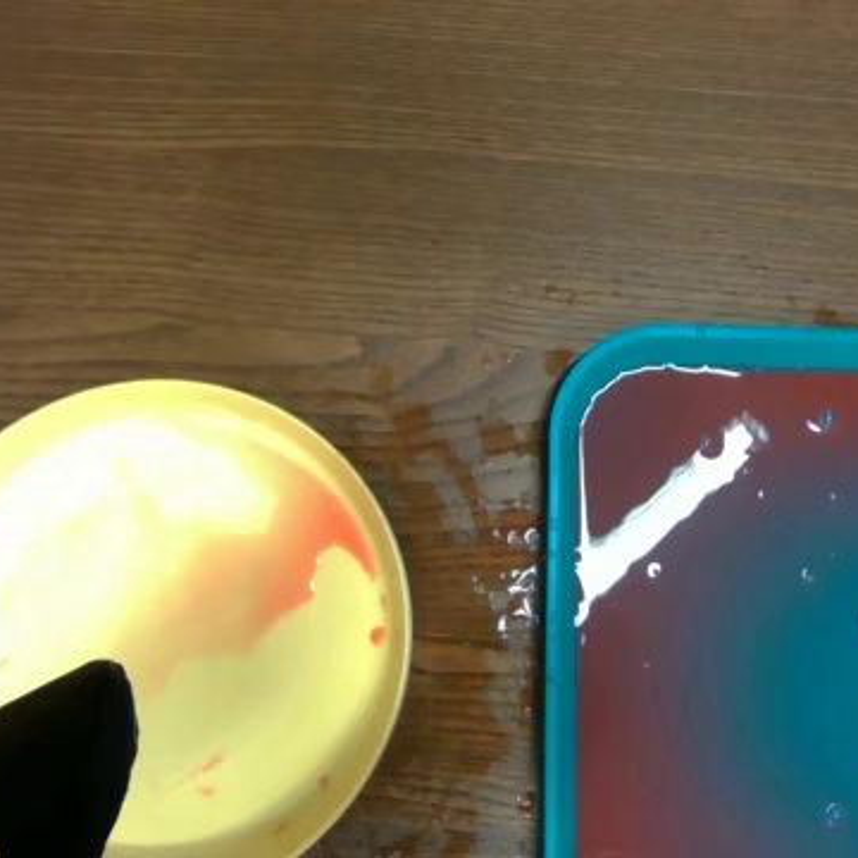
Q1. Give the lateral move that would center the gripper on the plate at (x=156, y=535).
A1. 13.9 cm to the left

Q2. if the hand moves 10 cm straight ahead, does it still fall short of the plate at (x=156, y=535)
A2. yes

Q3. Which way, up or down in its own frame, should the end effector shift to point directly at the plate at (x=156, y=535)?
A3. down

